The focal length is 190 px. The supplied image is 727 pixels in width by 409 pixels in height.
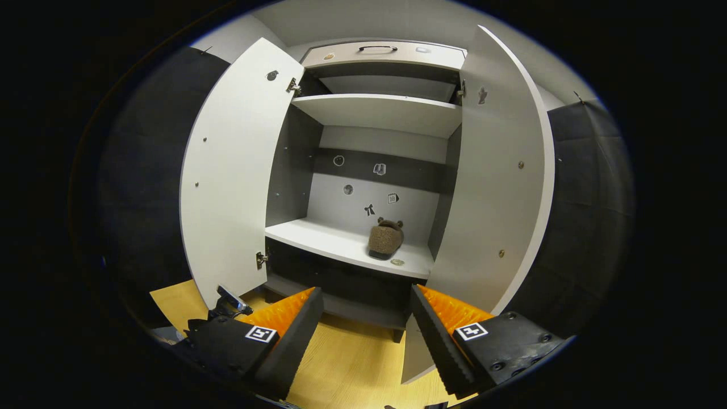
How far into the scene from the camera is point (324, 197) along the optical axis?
0.722 metres

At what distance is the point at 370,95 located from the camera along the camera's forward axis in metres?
0.387

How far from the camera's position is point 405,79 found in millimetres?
448

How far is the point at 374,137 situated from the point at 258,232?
21.79 inches

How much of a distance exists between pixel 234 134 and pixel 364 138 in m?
0.492

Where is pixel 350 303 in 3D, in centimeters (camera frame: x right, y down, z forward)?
(-4.1, 30.4, 45.2)

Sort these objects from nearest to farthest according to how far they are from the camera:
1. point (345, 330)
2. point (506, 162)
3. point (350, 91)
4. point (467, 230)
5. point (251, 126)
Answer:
point (506, 162)
point (467, 230)
point (251, 126)
point (345, 330)
point (350, 91)

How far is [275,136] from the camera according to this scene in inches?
16.46

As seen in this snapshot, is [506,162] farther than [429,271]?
No

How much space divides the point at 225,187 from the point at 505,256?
0.475 metres

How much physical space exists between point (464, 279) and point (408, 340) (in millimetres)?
262

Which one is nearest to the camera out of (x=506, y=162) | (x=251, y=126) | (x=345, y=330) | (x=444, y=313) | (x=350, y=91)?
(x=444, y=313)

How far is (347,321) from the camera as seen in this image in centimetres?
49.0

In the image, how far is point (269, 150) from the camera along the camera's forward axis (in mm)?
414

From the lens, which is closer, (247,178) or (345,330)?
(247,178)

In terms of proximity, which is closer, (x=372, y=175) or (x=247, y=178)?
(x=247, y=178)

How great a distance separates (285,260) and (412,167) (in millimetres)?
602

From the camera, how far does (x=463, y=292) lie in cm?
19.1

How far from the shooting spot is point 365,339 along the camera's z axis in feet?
1.354

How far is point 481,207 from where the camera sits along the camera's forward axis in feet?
0.696

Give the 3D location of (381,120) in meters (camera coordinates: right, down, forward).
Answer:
(0.056, -0.337, 0.538)

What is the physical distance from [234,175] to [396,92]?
2.112 feet

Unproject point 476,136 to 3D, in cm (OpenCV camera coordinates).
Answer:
(19.7, -14.7, 25.2)
